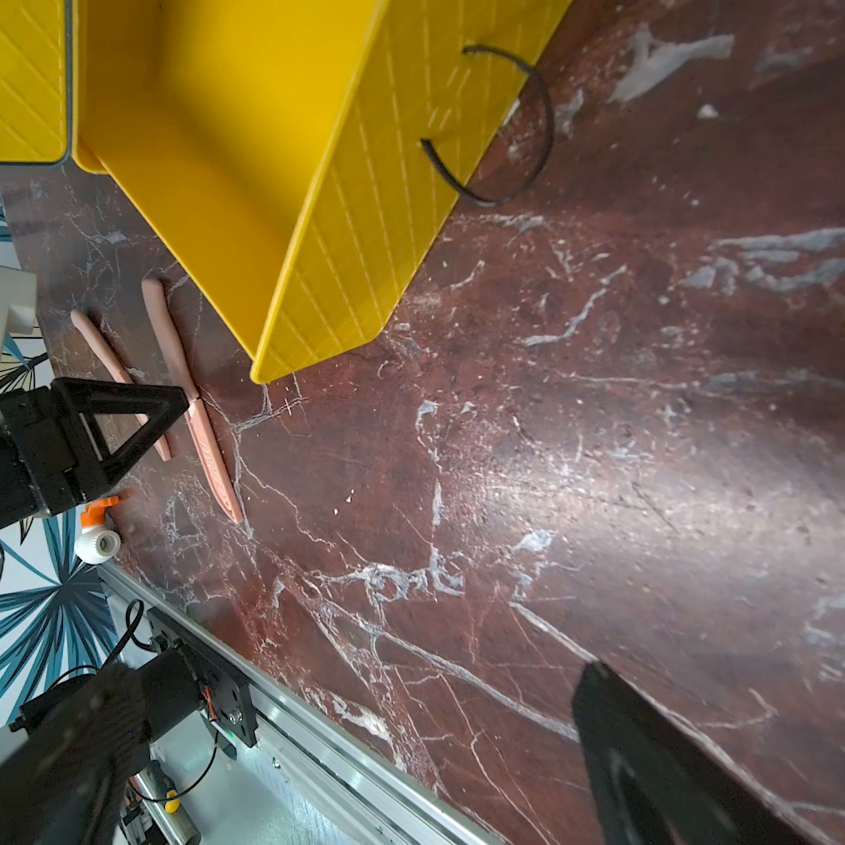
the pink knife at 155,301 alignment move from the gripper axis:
0.14 m left; 0.01 m up
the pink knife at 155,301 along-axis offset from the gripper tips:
0.27 m
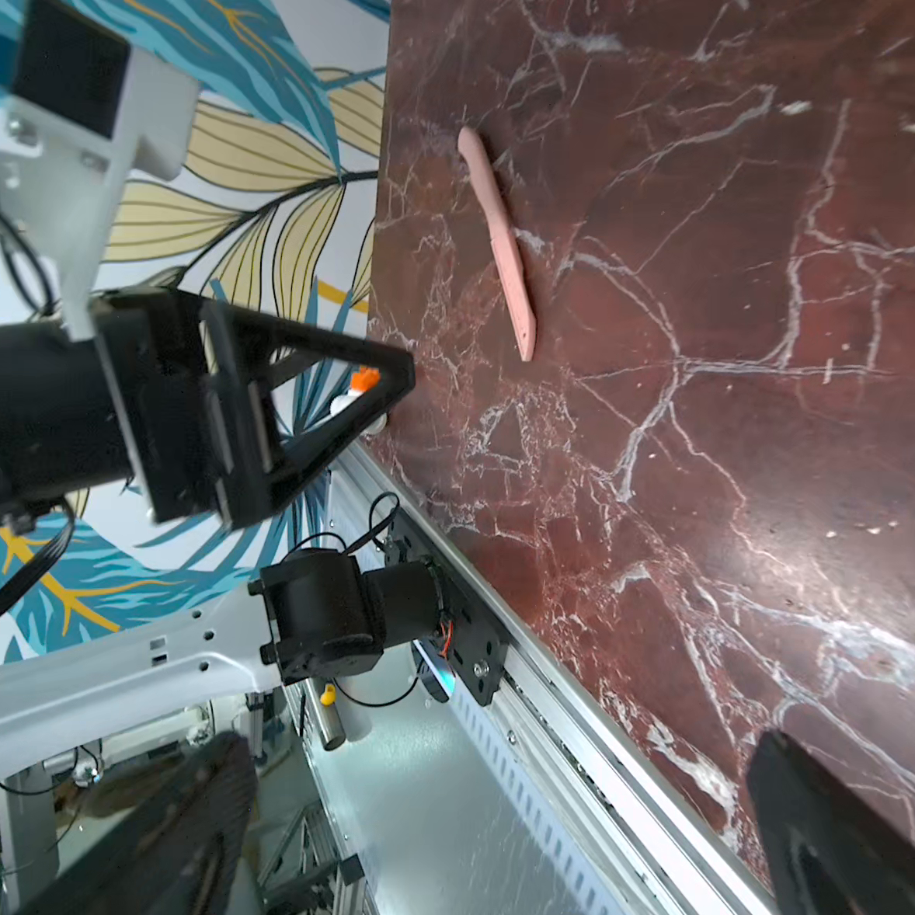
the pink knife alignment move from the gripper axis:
0.00 m right; 0.06 m up
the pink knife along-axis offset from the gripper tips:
0.32 m
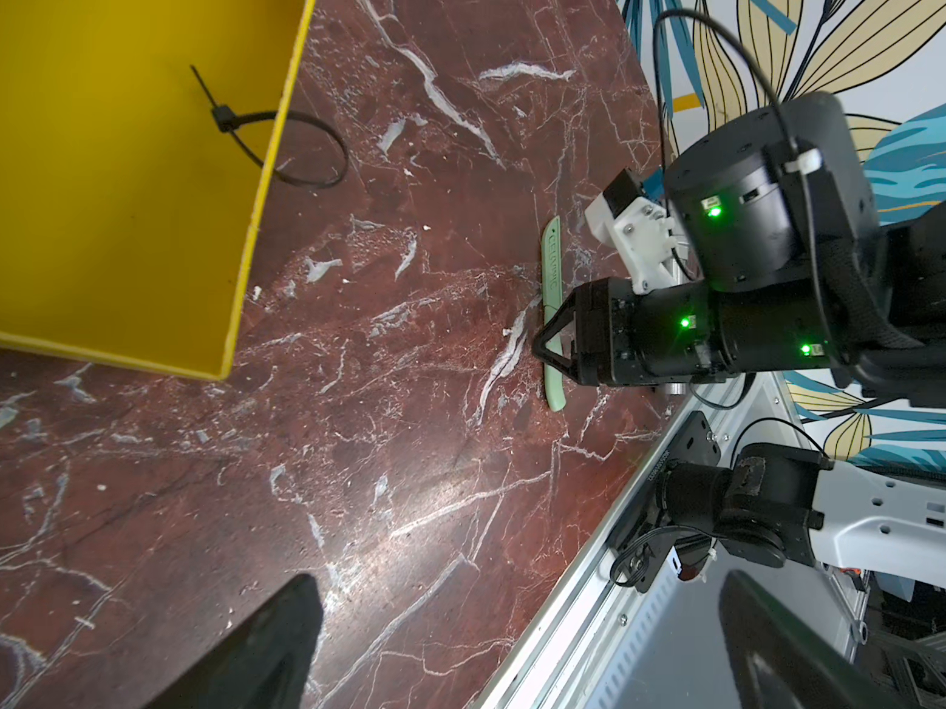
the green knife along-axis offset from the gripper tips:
0.31 m
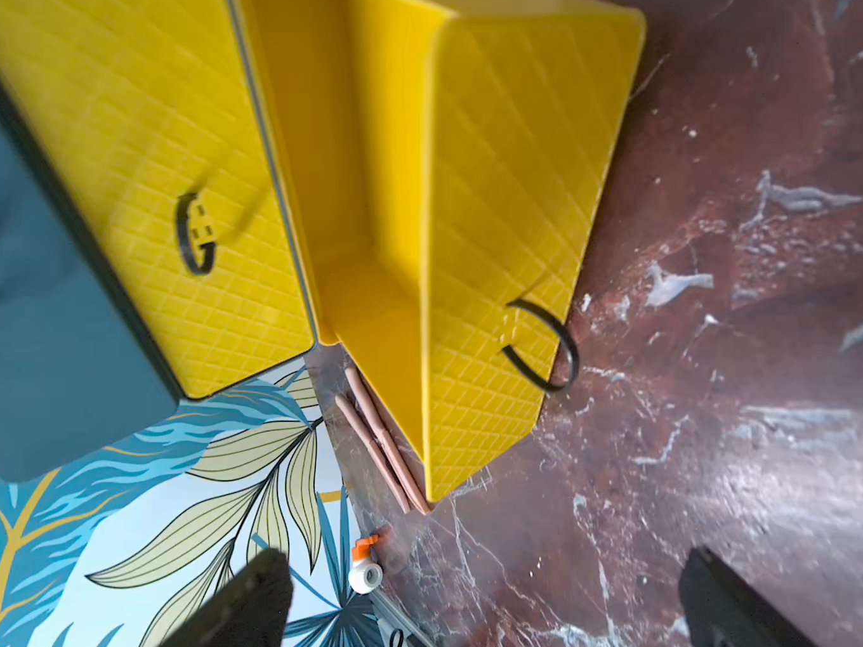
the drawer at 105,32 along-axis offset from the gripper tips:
0.10 m
